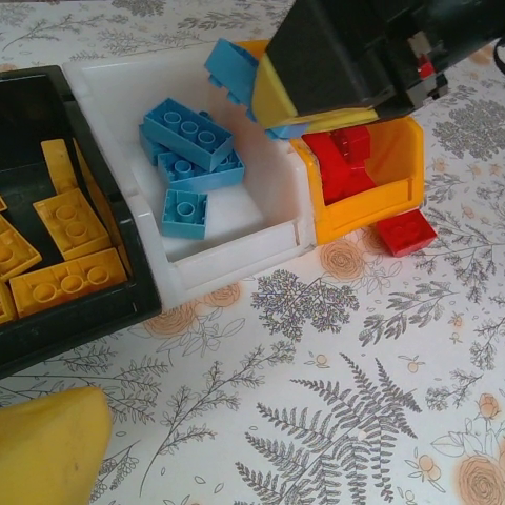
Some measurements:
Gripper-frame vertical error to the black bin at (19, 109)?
Shift 3.9 centimetres up.
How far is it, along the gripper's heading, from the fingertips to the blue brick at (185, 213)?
Approximately 22.9 centimetres.
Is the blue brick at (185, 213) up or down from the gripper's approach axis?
Move down.
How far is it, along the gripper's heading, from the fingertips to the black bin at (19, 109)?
Approximately 22.6 centimetres.
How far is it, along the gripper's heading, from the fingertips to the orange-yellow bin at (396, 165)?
Approximately 29.8 centimetres.
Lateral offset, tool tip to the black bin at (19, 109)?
20.0 centimetres to the left, more or less.
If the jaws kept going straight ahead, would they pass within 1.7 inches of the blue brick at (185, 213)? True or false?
False
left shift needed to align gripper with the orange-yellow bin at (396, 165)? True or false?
False
